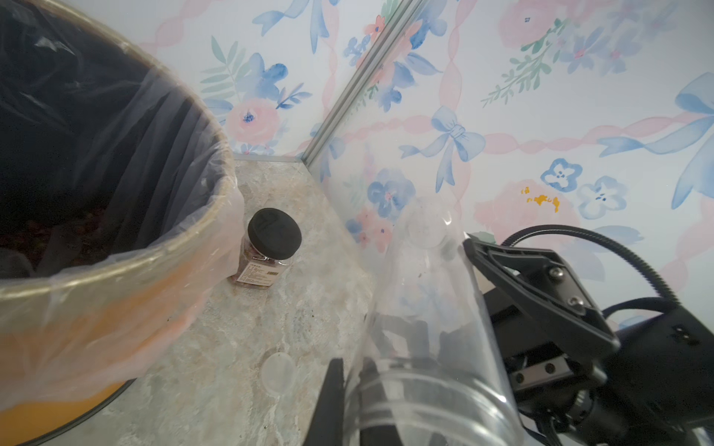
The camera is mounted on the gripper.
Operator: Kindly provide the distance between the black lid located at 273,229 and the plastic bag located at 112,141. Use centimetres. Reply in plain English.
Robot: Going straight from the black lid located at 273,229 to the plastic bag located at 112,141 covers 21 centimetres.
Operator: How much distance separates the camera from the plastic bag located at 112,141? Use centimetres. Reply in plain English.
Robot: Relative to the camera, the plastic bag located at 112,141 sits at a depth of 23 centimetres.
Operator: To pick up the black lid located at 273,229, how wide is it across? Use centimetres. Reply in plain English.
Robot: The width of the black lid located at 273,229 is 8 centimetres.
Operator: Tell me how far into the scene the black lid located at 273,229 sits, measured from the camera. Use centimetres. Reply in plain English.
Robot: In this image, the depth of the black lid located at 273,229 is roughly 39 centimetres.
